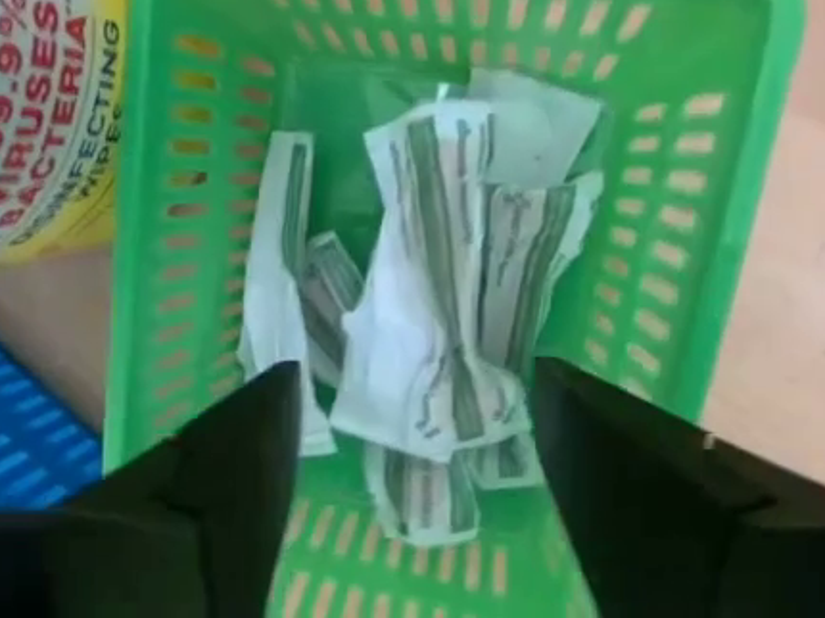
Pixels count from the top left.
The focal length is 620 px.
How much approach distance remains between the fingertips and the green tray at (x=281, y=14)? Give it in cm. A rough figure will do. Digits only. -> 6
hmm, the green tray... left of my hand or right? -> left
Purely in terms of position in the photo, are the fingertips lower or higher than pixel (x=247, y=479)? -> higher
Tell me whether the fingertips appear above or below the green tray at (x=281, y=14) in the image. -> below
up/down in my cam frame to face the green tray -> up
